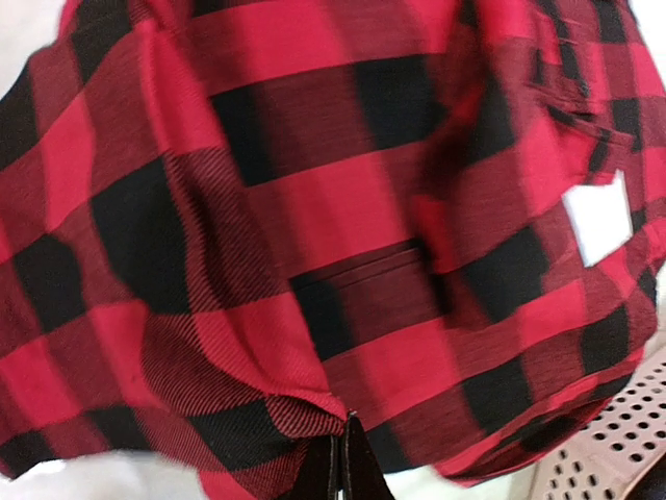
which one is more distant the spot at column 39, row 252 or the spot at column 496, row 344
The spot at column 496, row 344, by depth.
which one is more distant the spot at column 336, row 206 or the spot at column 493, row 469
The spot at column 493, row 469, by depth.
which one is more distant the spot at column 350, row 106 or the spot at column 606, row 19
The spot at column 606, row 19, by depth.
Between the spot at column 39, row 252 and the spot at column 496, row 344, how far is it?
I get 21.4 cm.
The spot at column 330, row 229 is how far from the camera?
I'd estimate 13.7 cm.
